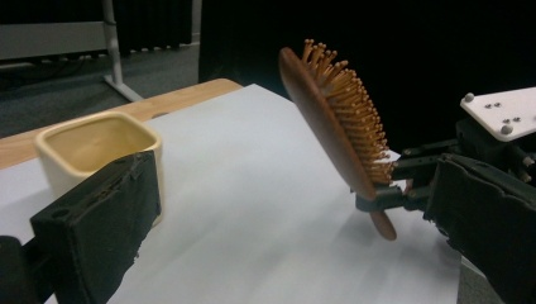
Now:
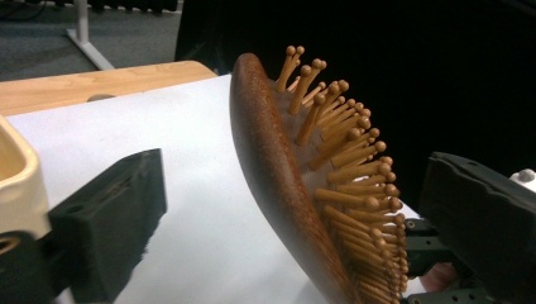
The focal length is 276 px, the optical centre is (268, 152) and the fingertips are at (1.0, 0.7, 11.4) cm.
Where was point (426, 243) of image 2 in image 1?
[418, 162]
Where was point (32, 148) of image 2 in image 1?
[155, 131]
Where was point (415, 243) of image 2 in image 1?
[409, 163]
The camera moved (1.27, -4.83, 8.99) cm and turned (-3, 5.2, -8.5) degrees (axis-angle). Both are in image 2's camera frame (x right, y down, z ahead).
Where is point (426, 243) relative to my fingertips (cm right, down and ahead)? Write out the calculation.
In image 1: (418, 162)
Lens distortion: small
Corrected for the turn = (418, 162) rotated by (3, -5.2, 8.5) degrees = (385, 167)
Shift in y = 167 - 243 = -76 px
Pixels from centre = 167 - 152 = 15 px
Depth = (focal length * move down - pixels from centre * move ahead) / shift = (276 * (-4.83) - 15 * 8.99) / (-76) = (-1333.08 - 134.85) / (-76) = -1467.93 / (-76) = 19.3 cm
Right of the camera: about 11.3 cm
Down from the camera: about 6.4 cm
From the fingertips = (right, down, depth) - fingertips = (11.3, 6.4, 19.3) - (1.0, 0.7, 11.4) = (10.3, 5.7, 7.9) cm
Between the fingers? no
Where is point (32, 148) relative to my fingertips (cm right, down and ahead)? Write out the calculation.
In image 1: (155, 131)
Lens distortion: small
Corrected for the turn = (155, 131) rotated by (3, -5.2, 8.5) degrees = (129, 96)
Shift in x = 129 - 32 = 97 px
Pixels from centre = 129 - 268 = -139 px
Depth = (focal length * move right - pixels from centre * move ahead) / shift = (276 * 1.27 - (-139) * 8.99) / 97 = (350.52 - (-1249.61)) / 97 = 1600.13 / 97 = 16.5 cm
Right of the camera: about -14.3 cm
Down from the camera: about -0.2 cm
From the fingertips = (right, down, depth) - fingertips = (-14.3, -0.2, 16.5) - (1.0, 0.7, 11.4) = (-15.3, -0.9, 5.1) cm
Between the fingers? no
